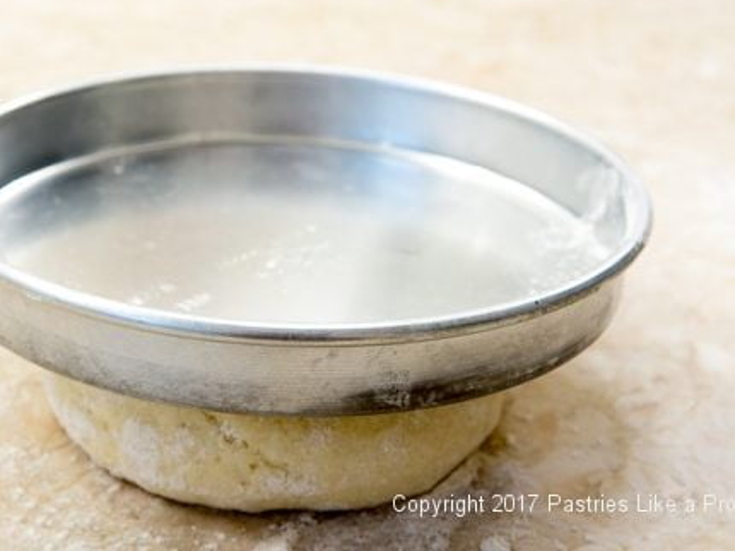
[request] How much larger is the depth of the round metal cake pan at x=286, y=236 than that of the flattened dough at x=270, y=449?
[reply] My estimate is 9.1 centimetres.
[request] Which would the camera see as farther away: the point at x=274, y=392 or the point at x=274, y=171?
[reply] That would be the point at x=274, y=171.
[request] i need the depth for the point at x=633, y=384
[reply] It's 61.7 centimetres away.
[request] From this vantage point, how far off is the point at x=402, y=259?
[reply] Maybe 60.7 centimetres.
